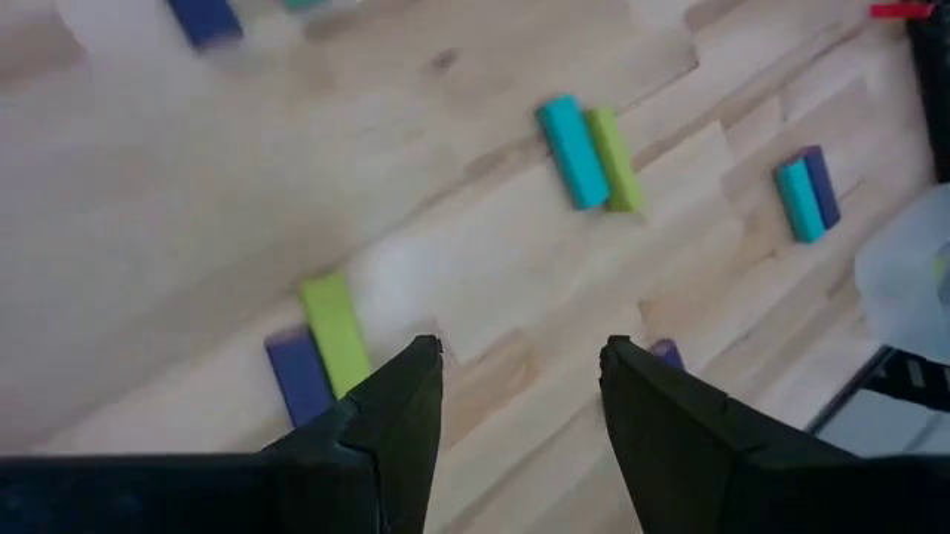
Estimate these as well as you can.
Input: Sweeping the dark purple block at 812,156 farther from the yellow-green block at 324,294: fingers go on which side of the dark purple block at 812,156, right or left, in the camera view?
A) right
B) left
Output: B) left
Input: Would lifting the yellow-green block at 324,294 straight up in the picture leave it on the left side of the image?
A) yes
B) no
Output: A) yes
